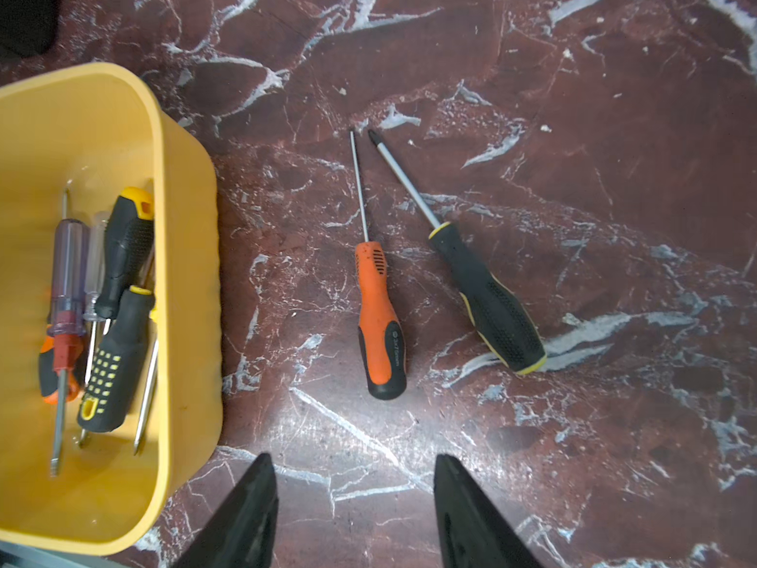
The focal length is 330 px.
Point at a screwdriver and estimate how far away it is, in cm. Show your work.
Pixel: (501, 320)
Edges: (374, 131), (533, 370)
Apparent size = sqrt((533 - 374)**2 + (370 - 131)**2) = 287 px
True size ~ 15.6 cm
Depth = focal length * true size / apparent size = 330 * 15.6 / 287 = 17.9 cm
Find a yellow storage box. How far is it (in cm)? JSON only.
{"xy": [77, 124], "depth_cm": 22.2}
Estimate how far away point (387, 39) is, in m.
0.208
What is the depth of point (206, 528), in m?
0.068
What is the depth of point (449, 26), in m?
0.199
